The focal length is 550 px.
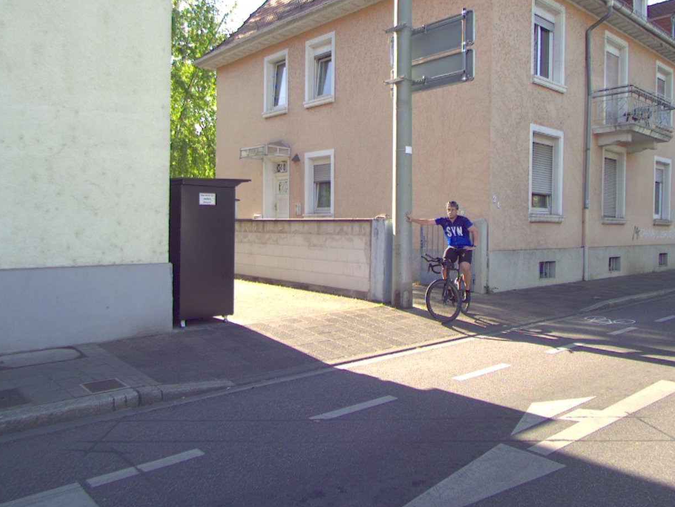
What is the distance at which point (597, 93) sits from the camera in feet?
51.4

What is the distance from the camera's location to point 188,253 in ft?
24.0

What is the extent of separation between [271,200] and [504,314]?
411 inches

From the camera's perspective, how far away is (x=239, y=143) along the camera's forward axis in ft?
63.8

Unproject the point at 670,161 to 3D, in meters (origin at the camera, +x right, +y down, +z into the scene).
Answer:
(11.83, -3.18, 20.28)

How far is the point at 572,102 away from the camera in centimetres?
1472

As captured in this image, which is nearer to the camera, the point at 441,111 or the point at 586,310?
the point at 586,310

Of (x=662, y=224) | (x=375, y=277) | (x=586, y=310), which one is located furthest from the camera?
(x=662, y=224)

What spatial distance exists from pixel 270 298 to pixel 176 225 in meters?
2.95

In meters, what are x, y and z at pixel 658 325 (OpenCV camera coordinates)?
(5.03, 1.08, 9.06)

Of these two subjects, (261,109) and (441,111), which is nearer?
(441,111)

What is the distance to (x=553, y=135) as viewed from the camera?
568 inches

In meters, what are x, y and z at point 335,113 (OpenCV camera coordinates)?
(-0.06, -3.88, 15.73)

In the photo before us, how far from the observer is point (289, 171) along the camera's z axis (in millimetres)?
17458

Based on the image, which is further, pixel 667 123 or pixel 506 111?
pixel 667 123

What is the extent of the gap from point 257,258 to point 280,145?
5.35 m

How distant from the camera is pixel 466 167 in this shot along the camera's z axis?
12.7 meters

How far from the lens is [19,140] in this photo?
19.2ft

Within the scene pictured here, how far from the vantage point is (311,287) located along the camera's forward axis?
1143 cm

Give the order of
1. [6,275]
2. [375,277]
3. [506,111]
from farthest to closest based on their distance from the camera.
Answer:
[506,111], [375,277], [6,275]

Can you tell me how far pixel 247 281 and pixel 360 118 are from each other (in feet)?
18.0

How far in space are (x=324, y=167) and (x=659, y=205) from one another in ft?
38.7

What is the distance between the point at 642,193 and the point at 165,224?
54.0ft
